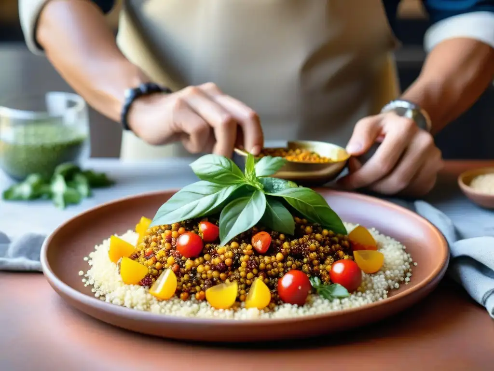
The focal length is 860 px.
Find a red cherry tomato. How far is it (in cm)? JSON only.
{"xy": [346, 274], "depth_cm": 63.1}
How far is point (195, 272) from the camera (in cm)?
64.2
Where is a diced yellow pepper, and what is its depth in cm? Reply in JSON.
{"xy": [222, 295], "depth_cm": 61.5}
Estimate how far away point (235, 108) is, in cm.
85.9
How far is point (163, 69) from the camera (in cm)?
106.8
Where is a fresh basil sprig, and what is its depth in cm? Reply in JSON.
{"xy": [245, 198], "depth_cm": 66.7}
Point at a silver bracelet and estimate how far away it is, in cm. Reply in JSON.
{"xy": [409, 112], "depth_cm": 91.5}
